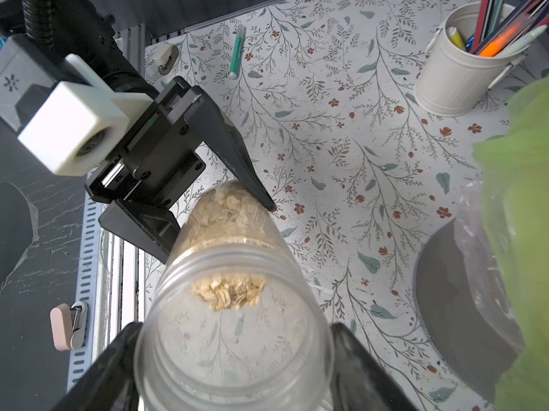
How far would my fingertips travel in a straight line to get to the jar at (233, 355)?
0.2 inches.
